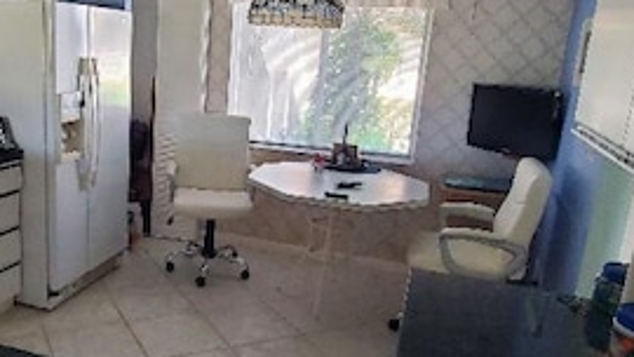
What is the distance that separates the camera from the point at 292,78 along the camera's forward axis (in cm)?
457

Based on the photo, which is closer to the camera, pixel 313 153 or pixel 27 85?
pixel 27 85

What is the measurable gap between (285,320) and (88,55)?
1.86 meters

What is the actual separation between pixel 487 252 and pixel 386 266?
1223 mm

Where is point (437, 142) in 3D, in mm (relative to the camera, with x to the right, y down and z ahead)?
(779, -241, 4400)

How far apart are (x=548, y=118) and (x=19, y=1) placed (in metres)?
3.07

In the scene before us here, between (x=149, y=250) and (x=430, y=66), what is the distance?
7.66 ft

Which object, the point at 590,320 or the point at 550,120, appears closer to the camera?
the point at 590,320

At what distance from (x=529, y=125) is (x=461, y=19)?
82 centimetres

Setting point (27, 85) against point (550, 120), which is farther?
point (550, 120)

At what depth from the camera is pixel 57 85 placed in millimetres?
2969

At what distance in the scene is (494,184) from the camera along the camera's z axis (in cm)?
406

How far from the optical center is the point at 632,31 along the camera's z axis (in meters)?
1.35

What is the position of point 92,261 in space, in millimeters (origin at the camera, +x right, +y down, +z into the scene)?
(-1384, 513, 3537)

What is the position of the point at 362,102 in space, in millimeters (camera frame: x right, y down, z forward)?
(284, -540, 4522)

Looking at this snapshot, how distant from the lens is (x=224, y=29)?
176 inches

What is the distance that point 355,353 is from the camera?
3212 mm

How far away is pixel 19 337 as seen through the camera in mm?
2918

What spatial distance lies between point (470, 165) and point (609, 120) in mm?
2941

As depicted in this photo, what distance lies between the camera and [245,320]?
3.42 metres

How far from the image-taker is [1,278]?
9.90 ft

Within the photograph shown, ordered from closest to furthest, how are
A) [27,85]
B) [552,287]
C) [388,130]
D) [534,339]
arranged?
1. [534,339]
2. [27,85]
3. [552,287]
4. [388,130]

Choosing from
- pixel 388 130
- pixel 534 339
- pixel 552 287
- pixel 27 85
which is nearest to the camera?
pixel 534 339
